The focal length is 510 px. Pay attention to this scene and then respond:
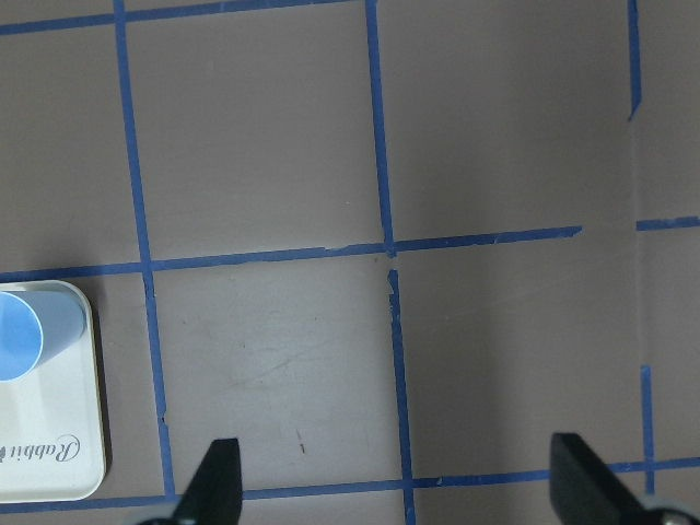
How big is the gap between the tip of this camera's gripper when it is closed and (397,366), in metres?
0.35

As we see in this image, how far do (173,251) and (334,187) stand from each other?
170 mm

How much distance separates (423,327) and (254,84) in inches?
11.26

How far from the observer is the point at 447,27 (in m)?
0.48

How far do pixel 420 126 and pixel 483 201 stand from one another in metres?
0.10

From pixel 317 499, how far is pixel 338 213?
11.37 inches

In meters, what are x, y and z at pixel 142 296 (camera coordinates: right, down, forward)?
(-0.208, 0.032, 0.502)

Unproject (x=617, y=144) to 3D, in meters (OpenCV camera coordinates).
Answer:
(0.252, -0.114, 0.483)

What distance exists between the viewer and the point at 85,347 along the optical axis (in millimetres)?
502

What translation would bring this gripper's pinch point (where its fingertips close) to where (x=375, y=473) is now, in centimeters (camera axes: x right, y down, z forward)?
(1.0, 15.3, 35.1)

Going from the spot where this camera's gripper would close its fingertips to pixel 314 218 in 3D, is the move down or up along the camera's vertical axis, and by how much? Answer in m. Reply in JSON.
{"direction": "up", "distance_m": 0.103}

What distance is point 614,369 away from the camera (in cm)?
49.9

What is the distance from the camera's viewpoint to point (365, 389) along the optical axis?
0.51 metres

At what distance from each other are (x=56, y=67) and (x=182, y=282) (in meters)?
0.24

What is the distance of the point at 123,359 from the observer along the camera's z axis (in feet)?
1.66

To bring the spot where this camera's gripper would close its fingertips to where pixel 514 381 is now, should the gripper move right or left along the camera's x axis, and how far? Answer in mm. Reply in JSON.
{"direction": "right", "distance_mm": 147}

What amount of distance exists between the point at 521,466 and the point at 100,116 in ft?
1.77

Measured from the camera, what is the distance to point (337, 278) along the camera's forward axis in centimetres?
49.7

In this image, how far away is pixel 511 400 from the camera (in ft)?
1.65

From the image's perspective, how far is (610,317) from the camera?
19.49 inches

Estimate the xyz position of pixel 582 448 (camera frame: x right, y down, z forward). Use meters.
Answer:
(0.060, 0.048, 0.133)

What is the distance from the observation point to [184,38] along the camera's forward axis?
1.584 ft
